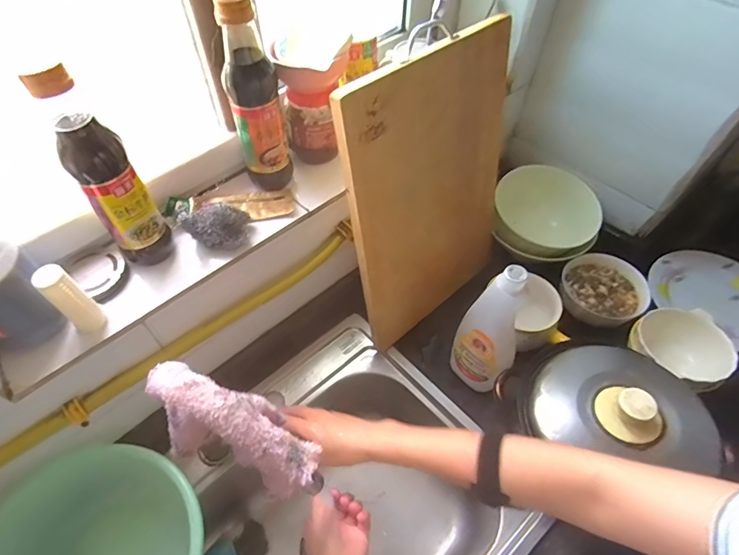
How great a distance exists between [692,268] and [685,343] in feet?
0.721

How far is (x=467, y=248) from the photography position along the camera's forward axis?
0.763m

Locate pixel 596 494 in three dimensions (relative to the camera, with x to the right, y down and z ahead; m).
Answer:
(0.177, 0.170, 0.339)

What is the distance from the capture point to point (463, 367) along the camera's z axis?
2.269 ft

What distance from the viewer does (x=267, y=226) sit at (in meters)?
0.568

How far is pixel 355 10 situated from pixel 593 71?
1.449 feet

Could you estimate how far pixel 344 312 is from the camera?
0.768 metres

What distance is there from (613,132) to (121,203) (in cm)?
86.9

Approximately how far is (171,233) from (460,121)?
415 mm

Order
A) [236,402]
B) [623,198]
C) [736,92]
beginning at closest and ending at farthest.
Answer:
[236,402] < [736,92] < [623,198]

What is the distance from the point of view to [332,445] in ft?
1.599

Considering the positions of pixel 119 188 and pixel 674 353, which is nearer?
pixel 119 188

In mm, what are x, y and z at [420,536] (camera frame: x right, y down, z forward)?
(87, 450, 730)

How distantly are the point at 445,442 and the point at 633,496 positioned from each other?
0.160m

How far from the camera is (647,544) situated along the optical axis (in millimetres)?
312

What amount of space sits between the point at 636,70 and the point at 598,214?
0.811ft

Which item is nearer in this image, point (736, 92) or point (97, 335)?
point (97, 335)

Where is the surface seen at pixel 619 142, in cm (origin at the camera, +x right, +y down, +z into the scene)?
(48.5, -26.1, 87.4)

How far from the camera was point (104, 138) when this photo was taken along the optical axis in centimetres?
42.0

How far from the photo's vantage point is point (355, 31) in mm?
835

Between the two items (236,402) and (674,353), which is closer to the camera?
(236,402)

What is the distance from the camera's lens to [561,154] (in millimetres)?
921

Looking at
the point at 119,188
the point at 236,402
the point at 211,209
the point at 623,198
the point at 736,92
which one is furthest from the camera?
the point at 623,198
